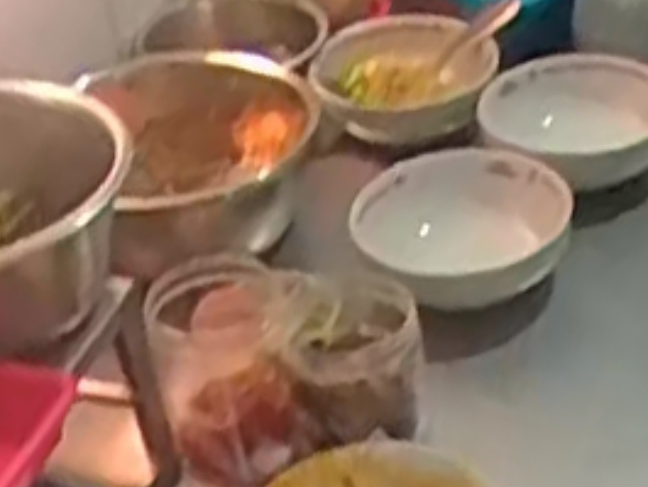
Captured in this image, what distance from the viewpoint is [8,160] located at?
3.153ft

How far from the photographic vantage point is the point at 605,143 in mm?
1272

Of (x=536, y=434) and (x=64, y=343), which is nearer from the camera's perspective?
(x=64, y=343)

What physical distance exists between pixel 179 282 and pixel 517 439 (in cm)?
27.9

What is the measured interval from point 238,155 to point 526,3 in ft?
1.18

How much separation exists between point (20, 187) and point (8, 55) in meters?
0.65

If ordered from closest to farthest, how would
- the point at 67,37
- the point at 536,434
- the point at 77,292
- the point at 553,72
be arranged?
the point at 77,292
the point at 536,434
the point at 553,72
the point at 67,37

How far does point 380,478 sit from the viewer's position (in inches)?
36.04

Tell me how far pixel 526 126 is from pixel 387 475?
0.45 metres

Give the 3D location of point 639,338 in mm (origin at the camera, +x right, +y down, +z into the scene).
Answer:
(276, 83, 1229)

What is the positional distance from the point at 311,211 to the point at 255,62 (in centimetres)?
16.4

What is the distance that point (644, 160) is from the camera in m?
1.20

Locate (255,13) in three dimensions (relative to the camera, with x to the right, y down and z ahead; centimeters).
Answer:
(-6.4, -22.2, 142.0)

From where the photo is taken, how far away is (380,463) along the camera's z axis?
916 millimetres

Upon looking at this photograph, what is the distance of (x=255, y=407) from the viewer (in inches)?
38.61

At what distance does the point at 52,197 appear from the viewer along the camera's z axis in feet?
3.17

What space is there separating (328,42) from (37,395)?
655mm

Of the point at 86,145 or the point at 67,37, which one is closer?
the point at 86,145

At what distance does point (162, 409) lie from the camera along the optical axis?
100.9cm

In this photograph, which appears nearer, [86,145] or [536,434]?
[86,145]

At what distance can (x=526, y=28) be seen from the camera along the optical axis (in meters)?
1.44

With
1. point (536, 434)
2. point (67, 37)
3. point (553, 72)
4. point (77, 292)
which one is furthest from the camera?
point (67, 37)

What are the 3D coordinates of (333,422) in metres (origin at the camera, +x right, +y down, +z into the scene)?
(0.007, 0.116, 0.933)
